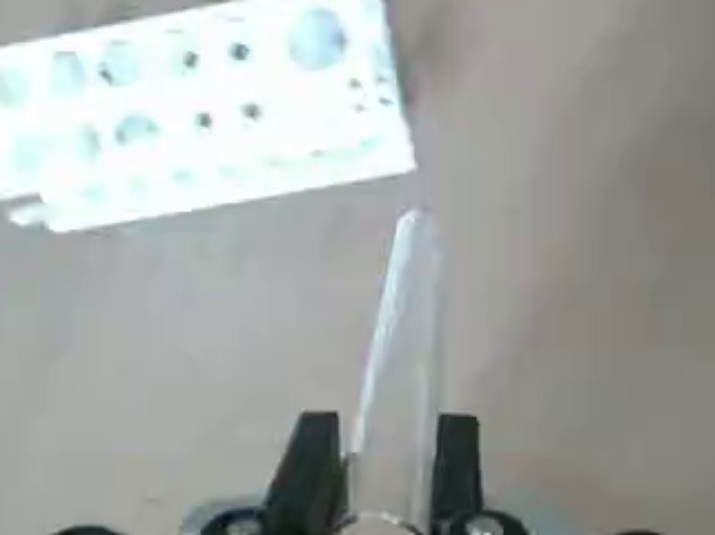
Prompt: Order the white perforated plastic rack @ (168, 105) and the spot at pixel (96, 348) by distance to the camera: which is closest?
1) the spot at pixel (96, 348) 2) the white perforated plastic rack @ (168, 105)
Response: 2) the white perforated plastic rack @ (168, 105)

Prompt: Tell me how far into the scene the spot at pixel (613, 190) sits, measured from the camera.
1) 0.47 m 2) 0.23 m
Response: 1) 0.47 m

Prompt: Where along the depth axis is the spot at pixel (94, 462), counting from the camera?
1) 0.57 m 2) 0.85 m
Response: 1) 0.57 m

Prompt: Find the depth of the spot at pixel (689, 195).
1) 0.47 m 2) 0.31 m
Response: 1) 0.47 m

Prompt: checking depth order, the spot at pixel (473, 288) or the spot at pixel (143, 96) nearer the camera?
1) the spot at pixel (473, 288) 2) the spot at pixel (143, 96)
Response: 2) the spot at pixel (143, 96)

